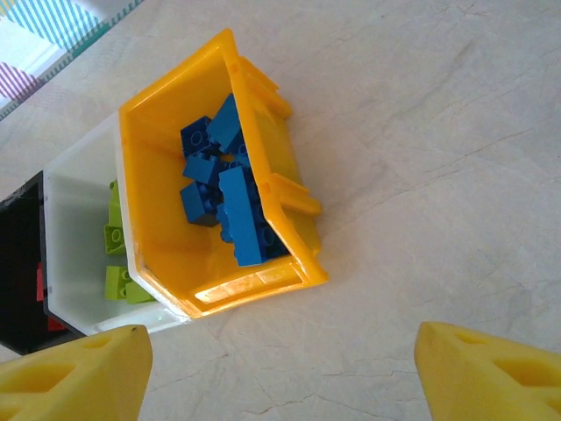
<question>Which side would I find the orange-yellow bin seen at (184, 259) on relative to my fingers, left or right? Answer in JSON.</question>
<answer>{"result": "left"}</answer>
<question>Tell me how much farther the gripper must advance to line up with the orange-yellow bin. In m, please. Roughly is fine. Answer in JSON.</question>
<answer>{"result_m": 0.17}</answer>
